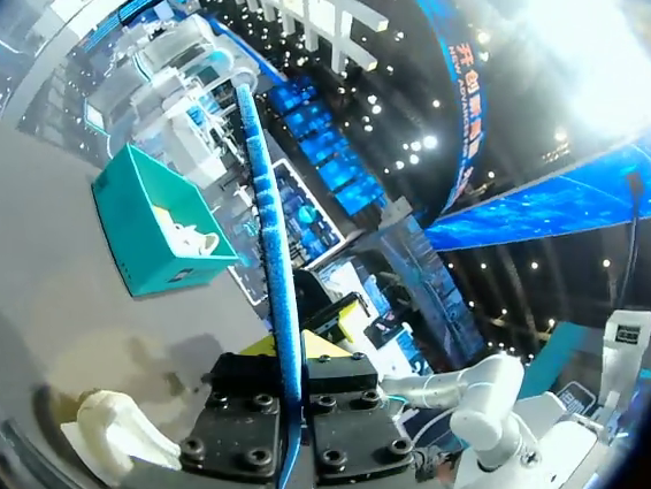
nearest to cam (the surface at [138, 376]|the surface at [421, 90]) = the surface at [138, 376]
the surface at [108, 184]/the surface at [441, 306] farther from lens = the surface at [441, 306]
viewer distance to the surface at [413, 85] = 4.0 m
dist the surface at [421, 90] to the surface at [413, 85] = 0.2 m
